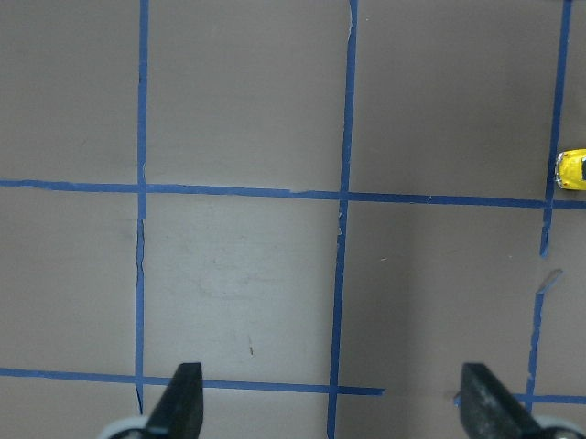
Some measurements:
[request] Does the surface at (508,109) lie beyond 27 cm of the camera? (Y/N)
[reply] Y.
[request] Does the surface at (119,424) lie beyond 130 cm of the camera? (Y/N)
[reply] N.
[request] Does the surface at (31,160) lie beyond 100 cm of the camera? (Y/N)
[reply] N.
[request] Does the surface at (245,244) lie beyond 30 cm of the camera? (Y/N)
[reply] Y.
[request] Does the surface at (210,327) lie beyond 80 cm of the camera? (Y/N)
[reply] N.
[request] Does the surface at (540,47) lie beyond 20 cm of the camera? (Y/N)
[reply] Y.
